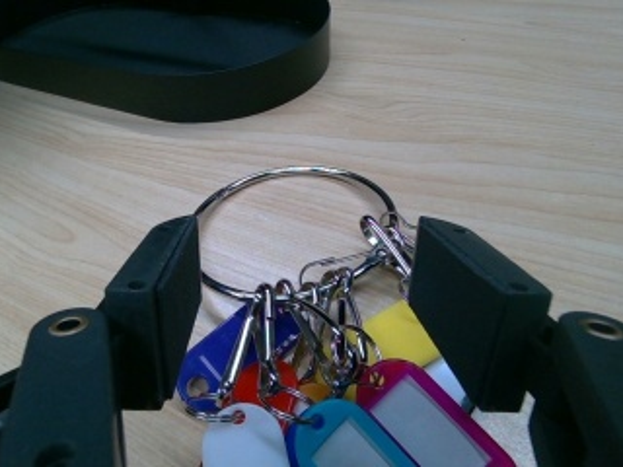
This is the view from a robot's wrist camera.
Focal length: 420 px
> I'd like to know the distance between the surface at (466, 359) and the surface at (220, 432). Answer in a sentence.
The real-world distance between the surface at (466, 359) and the surface at (220, 432) is approximately 65 millimetres.
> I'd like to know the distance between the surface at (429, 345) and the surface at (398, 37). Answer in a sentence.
The real-world distance between the surface at (429, 345) and the surface at (398, 37) is approximately 248 millimetres.
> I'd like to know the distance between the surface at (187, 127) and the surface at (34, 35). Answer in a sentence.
The real-world distance between the surface at (187, 127) and the surface at (34, 35) is approximately 233 millimetres.
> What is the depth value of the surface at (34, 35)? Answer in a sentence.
The surface at (34, 35) lies at roughly 349 millimetres from the camera.
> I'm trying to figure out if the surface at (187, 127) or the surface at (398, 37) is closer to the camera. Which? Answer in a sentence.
In the comparison between the surface at (187, 127) and the surface at (398, 37), the closer to the camera is the surface at (187, 127).
